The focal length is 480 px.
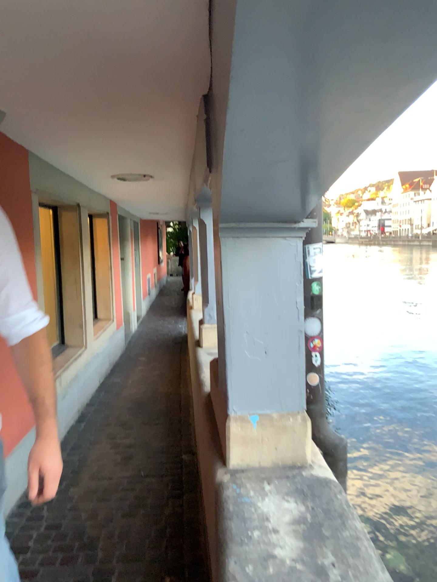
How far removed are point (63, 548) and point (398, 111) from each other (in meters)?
2.42

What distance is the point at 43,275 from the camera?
177 inches

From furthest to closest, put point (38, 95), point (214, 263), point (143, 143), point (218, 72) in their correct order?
point (143, 143) > point (38, 95) > point (214, 263) > point (218, 72)

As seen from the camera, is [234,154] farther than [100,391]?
No

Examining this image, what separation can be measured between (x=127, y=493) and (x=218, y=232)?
6.27 ft

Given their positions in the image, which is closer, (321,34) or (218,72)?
(321,34)

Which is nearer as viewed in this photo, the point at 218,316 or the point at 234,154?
the point at 234,154

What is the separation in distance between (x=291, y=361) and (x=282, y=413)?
19 centimetres

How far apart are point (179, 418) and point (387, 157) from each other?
3.37 meters

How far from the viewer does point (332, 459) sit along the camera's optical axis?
1971mm

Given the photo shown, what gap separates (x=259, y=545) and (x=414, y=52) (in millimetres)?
1196

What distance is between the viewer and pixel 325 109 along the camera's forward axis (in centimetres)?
76

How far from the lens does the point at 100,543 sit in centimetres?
236

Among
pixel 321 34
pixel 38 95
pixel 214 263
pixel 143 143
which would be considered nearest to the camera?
pixel 321 34

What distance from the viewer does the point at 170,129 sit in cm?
270

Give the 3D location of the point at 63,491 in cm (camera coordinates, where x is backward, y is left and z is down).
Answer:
(-289, 92, 124)

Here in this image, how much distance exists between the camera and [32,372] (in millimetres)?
1259

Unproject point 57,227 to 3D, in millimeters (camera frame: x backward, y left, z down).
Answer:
(-4578, 1523, -544)

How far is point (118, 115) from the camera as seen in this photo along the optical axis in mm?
2352

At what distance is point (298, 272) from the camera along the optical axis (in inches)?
68.2

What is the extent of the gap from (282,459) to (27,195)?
7.29ft

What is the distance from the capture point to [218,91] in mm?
922

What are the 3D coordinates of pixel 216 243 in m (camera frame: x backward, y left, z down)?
(-1.70, 0.00, -0.15)
